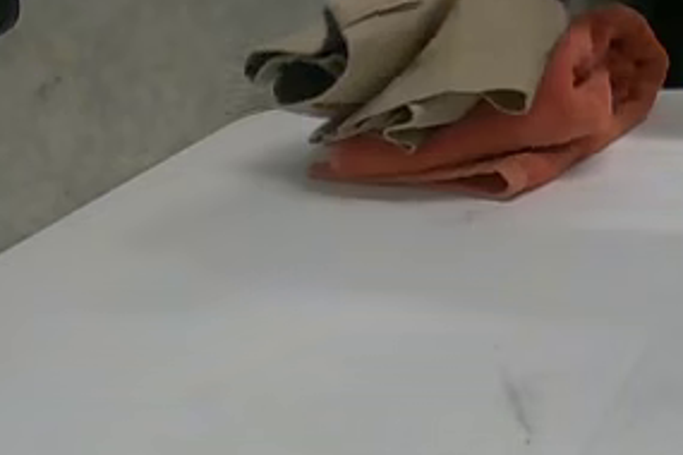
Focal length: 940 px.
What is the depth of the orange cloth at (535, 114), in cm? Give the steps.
Real size ≈ 19.8 cm
Opposite edges: (397, 185), (661, 50)
Size in the image = √((661 − 397)² + (185 − 50)²) = 297 px
Depth = focal length × real size / size in the image = 940 × 19.8 / 297 = 62.7 cm
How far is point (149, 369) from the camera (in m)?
0.51
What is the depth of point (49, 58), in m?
0.80
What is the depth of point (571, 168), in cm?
62.7
